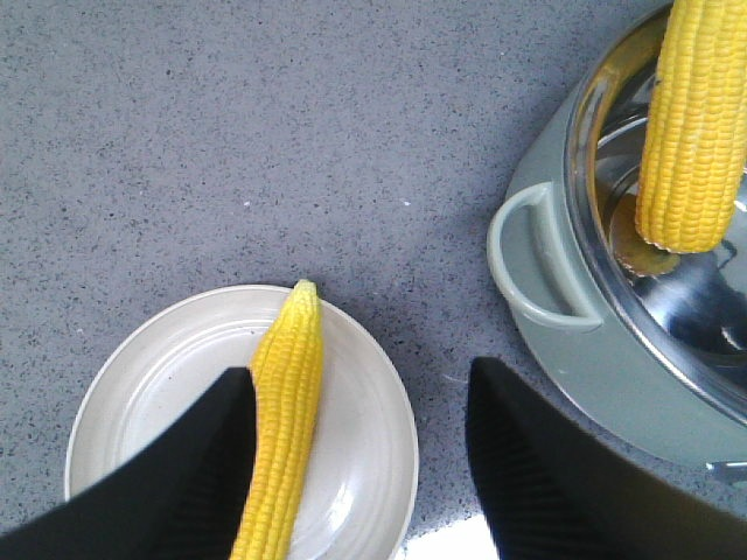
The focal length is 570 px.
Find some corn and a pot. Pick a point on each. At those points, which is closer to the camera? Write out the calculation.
Corn: at (696, 133), depth ≈ 28.3 cm
Pot: at (634, 326), depth ≈ 24.7 cm
Comparison: 24.7 < 28.3
Closer: pot
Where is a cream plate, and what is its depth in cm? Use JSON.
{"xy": [362, 475], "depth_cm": 34.8}
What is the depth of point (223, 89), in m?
0.444
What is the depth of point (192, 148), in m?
0.427
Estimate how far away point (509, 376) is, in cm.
10.8
